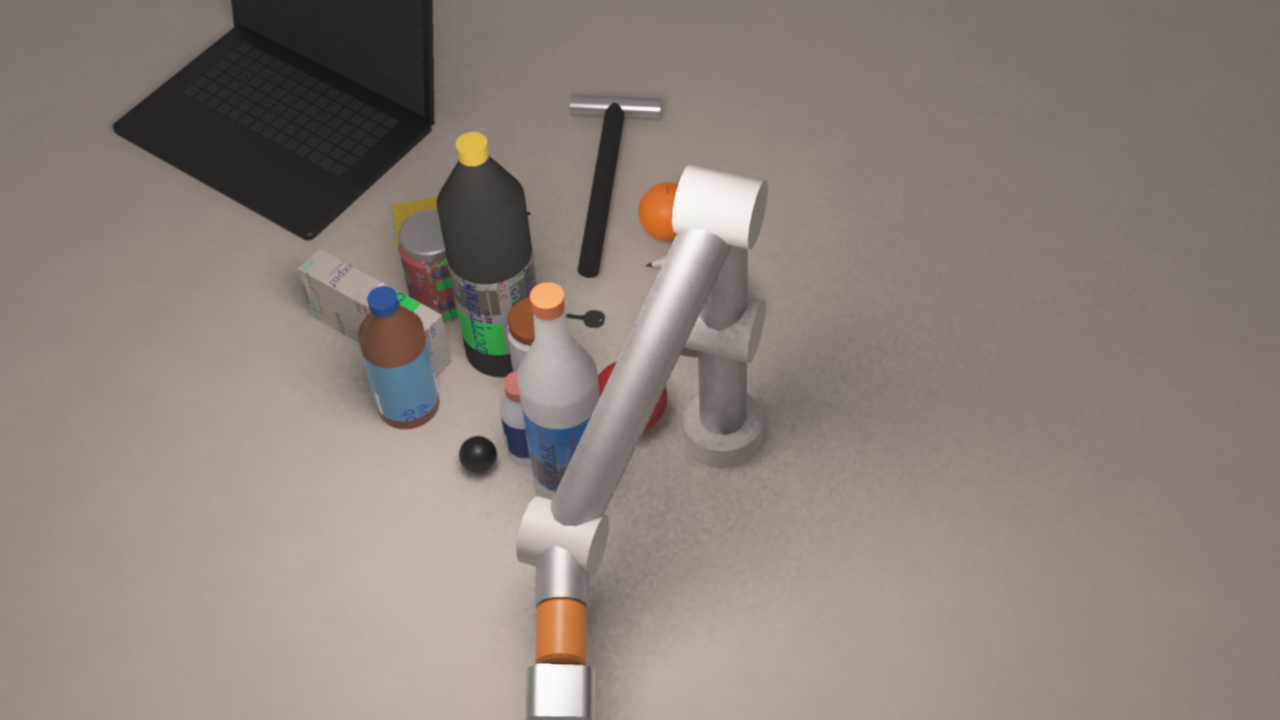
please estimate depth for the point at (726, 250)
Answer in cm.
Approximately 149 cm.

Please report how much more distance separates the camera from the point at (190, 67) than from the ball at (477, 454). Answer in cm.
42 cm, approximately.

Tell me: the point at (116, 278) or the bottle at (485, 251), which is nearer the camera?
The bottle at (485, 251) is closer to the camera.

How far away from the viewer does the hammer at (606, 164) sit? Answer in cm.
Looks like 199 cm.

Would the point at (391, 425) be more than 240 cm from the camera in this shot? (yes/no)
No

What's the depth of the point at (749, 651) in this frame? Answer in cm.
The camera is 161 cm from the point at (749, 651).

